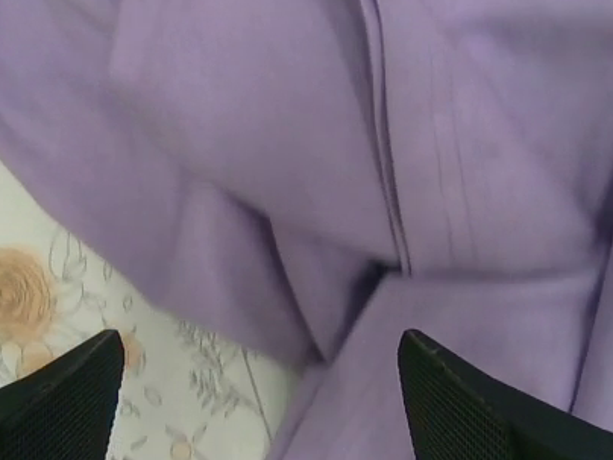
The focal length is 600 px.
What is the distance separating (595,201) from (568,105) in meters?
0.030

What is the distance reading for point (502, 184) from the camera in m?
0.176

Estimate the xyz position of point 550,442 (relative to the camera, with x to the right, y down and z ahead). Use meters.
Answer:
(0.032, 0.028, 0.079)

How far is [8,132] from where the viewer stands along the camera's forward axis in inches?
8.44

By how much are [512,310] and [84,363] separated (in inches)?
4.90

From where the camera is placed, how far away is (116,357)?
14.0 cm

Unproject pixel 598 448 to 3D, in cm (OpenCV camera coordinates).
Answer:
(3.8, 2.8, 7.8)

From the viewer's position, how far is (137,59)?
0.524 feet

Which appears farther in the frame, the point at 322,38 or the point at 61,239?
the point at 61,239

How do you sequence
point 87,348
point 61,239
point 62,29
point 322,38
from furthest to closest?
point 61,239, point 62,29, point 322,38, point 87,348

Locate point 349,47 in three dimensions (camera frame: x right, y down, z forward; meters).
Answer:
(0.011, -0.048, 0.161)

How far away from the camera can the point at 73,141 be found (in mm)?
214

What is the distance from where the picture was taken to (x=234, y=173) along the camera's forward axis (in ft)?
0.560

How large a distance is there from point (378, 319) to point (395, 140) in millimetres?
57

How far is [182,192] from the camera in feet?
0.665

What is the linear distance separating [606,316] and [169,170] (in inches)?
5.74

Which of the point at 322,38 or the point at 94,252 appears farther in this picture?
the point at 94,252

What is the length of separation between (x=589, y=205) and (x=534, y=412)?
10.8 cm

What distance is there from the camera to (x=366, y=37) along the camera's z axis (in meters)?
0.157

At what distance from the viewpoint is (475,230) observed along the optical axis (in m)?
0.180

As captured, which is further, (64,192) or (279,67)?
(64,192)

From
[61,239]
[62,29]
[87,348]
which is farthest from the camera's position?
[61,239]

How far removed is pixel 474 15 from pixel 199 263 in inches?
4.39
